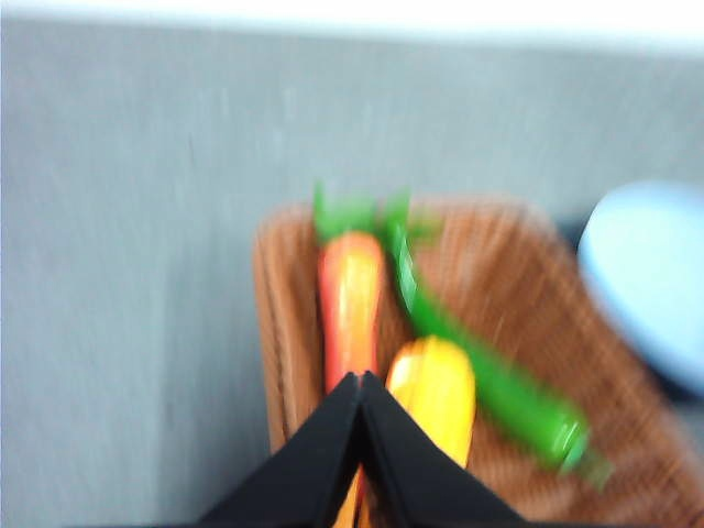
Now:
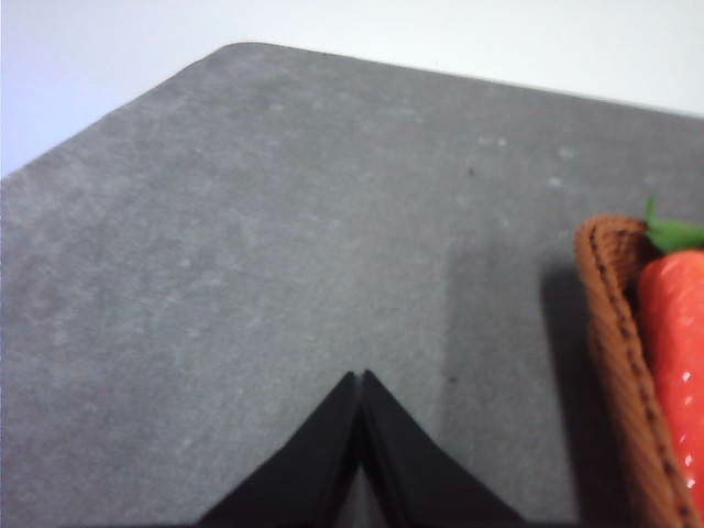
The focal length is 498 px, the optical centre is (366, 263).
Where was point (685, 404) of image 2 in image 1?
hidden
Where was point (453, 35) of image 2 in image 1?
out of view
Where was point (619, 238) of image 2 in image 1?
[299, 229]
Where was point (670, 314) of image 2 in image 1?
[333, 302]
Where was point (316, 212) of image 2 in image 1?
[7, 249]
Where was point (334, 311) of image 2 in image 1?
[38, 371]
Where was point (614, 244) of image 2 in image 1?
[295, 236]
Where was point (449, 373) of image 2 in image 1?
[167, 400]
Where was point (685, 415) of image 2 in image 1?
hidden
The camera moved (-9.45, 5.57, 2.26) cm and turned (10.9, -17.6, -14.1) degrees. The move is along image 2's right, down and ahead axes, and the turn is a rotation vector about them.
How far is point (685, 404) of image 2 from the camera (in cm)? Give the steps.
In image 1: hidden, so can't triangulate
Estimated depth ≈ 22.1 cm
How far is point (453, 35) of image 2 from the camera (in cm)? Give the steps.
In image 1: out of view, so can't triangulate
Estimated depth ≈ 68.3 cm
